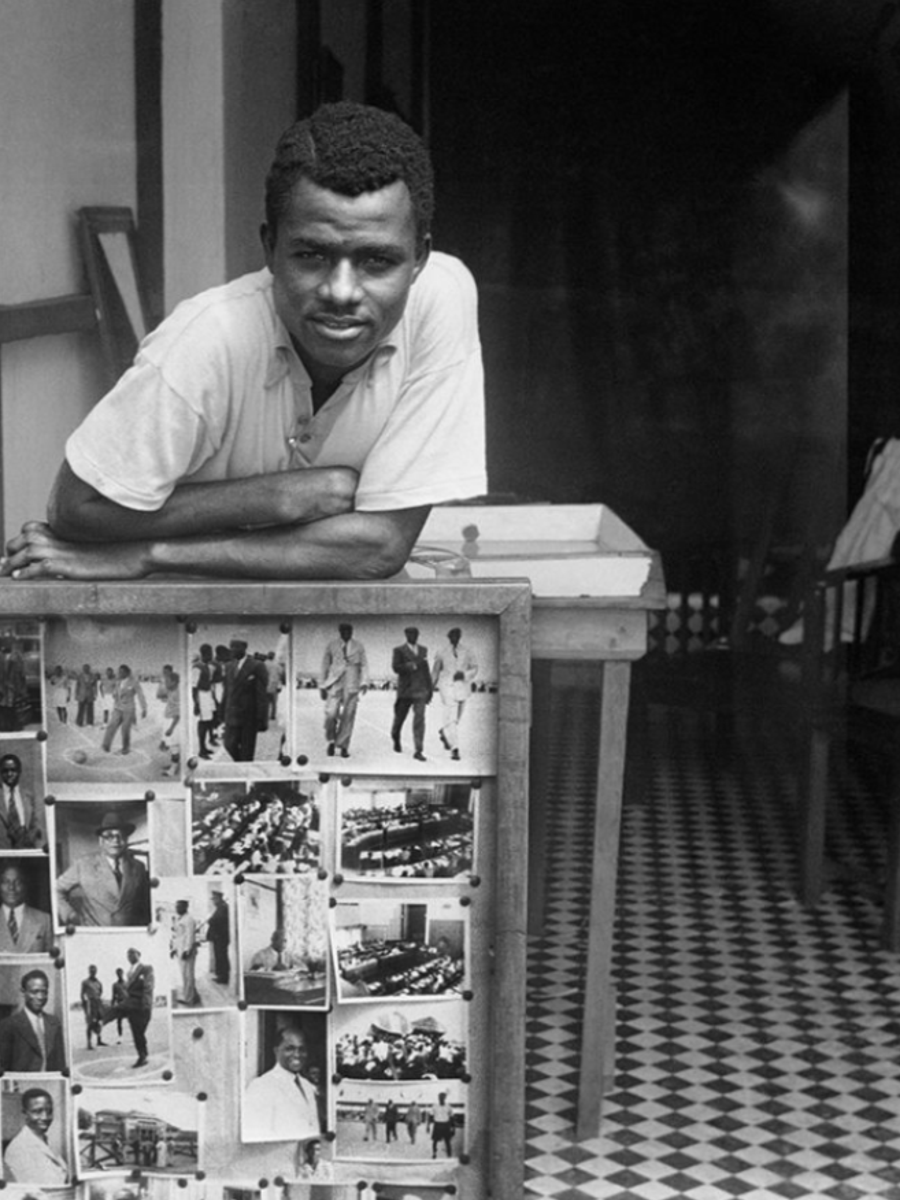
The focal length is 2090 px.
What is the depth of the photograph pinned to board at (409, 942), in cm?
247.7
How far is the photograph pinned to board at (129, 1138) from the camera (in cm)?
253.3
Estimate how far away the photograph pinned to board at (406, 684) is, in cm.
242.6
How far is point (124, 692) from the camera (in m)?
2.449
